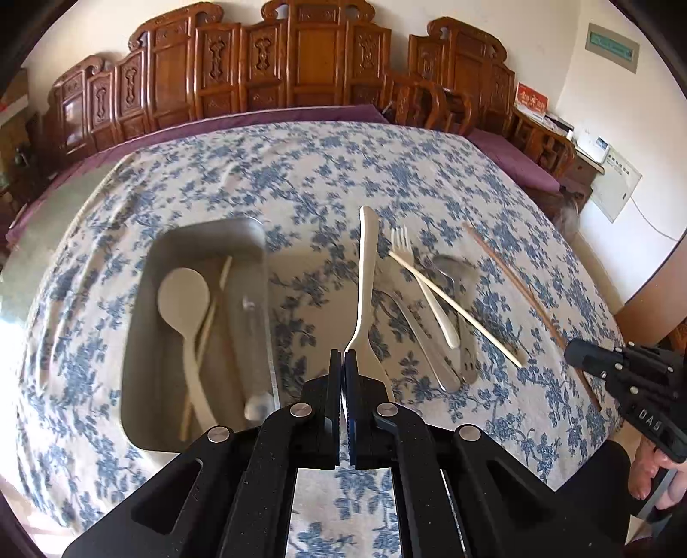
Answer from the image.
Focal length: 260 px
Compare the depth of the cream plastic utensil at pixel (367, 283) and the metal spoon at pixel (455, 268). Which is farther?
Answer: metal spoon
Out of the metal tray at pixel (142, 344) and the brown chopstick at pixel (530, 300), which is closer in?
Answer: metal tray
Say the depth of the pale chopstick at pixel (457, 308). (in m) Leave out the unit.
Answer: 0.256
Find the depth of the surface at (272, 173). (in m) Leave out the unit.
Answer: 0.394
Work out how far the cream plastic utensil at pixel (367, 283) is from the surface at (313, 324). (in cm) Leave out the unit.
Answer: 9.6
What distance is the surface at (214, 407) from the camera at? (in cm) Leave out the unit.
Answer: 18.6
